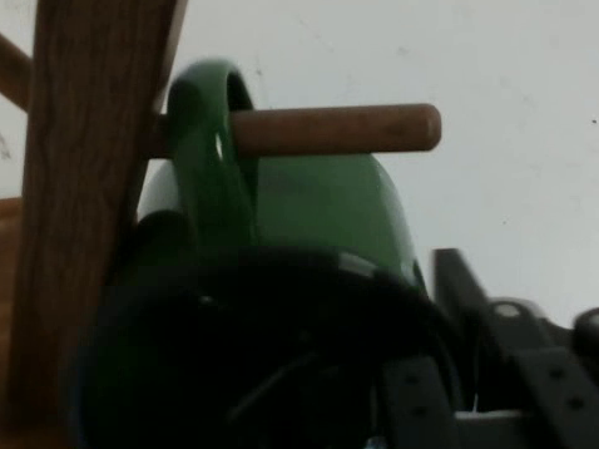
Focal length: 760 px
Input: What length does the short wooden peg @ <337, 129> have? Round it.
Output: About 2 in.
Input: Looking at this photo, what's the depth of the short wooden peg @ <337, 129>? Round it.
Output: 6 in from the camera.
